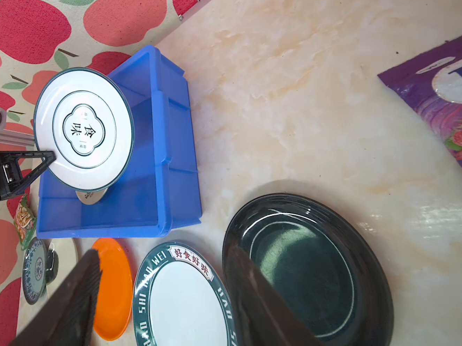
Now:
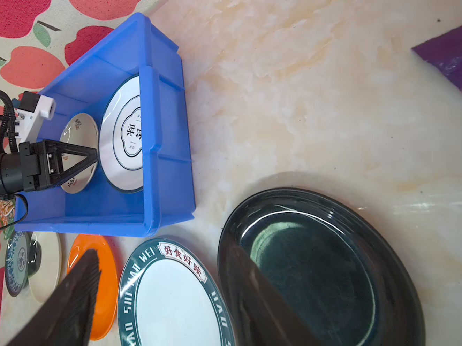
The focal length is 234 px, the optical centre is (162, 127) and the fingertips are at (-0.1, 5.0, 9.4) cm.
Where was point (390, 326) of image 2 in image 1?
[367, 310]
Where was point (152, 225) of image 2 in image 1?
[164, 227]
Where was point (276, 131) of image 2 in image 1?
[270, 145]
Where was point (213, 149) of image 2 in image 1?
[216, 161]
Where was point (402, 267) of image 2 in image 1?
[375, 259]
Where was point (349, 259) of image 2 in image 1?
[333, 253]
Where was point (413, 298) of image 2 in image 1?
[384, 285]
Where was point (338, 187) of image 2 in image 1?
[323, 192]
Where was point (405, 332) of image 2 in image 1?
[377, 312]
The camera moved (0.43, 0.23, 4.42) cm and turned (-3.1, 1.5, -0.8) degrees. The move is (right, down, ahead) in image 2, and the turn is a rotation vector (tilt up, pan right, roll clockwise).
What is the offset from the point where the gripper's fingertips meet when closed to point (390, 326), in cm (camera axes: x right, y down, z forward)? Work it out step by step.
Match in image 1: (367, 310)
Lens distortion: small
With the camera's turn undone = (367, 310) rotated by (3.1, -1.5, 0.8) degrees = (346, 289)
Shift in x = 346 - 390 = -44 px
Pixels from centre = 346 - 162 = 184 px
Depth = (focal length * move right - pixels from centre * move ahead) / shift = (234 * 0.43 - 184 * 4.42) / (-44) = (100.62 - 813.28) / (-44) = -712.66 / (-44) = 16.2 cm
Right of the camera: about 15.8 cm
Down from the camera: about 12.9 cm
From the fingertips = (right, down, depth) - fingertips = (15.8, 12.9, 16.2) - (-0.1, 5.0, 9.4) = (15.9, 7.9, 6.8) cm
Would closing now pinch that exact spot? no
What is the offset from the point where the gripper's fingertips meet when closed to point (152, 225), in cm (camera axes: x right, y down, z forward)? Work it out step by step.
Match in image 1: (164, 227)
Lens distortion: small, but non-square pixels can throw off triangulation
Depth by eye: about 22.0 cm
Right of the camera: about -1.0 cm
Down from the camera: about 8.6 cm
From the fingertips = (right, down, depth) - fingertips = (-1.0, 8.6, 22.0) - (-0.1, 5.0, 9.4) = (-0.9, 3.6, 12.6) cm
Would closing now pinch that exact spot? no
